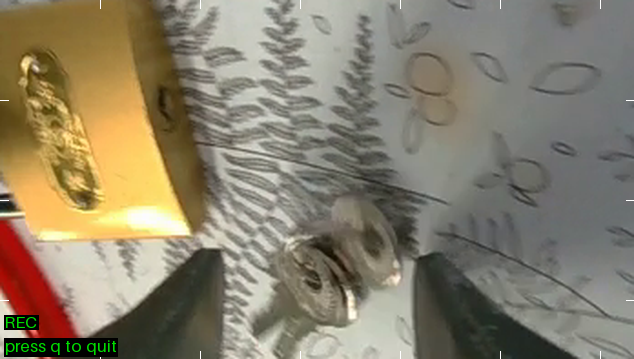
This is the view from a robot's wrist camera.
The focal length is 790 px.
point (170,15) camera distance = 0.171 metres
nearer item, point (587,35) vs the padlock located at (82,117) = point (587,35)
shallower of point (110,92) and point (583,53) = point (583,53)
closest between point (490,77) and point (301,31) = point (490,77)
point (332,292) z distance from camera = 0.166 metres
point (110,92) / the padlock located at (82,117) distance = 0.010 metres
